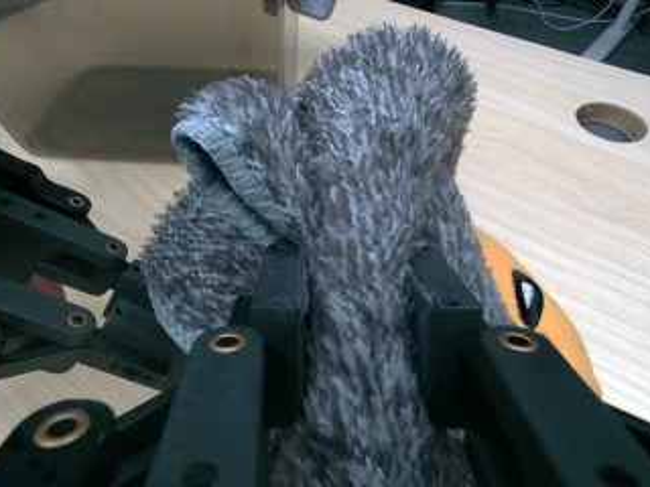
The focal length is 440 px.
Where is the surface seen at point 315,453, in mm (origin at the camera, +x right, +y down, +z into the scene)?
(-2, 34, 71)

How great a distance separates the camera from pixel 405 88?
96mm

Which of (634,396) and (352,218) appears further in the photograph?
(634,396)

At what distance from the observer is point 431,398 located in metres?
0.08

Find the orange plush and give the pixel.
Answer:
(541,327)

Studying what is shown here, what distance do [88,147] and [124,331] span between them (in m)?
0.22

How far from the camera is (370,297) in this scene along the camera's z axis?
0.08 metres

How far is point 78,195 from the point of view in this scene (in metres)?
0.16

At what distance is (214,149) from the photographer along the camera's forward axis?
8.8cm

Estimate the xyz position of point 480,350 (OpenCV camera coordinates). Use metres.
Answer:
(0.024, 0.016, 0.069)

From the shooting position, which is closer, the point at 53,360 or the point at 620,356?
the point at 53,360

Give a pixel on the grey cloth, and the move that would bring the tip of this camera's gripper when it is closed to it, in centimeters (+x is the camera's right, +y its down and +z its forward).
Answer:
[376,153], offset (0.6, -2.7, -2.3)

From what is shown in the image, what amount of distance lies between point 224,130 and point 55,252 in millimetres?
99

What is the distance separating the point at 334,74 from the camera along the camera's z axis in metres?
0.10

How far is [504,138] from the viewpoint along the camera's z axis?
330 millimetres

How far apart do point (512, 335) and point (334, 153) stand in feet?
0.16

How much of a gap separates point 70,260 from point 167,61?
0.14 metres

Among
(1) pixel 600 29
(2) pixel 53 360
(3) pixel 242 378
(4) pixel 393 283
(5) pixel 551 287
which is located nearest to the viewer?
(3) pixel 242 378

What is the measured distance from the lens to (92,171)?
0.30 meters
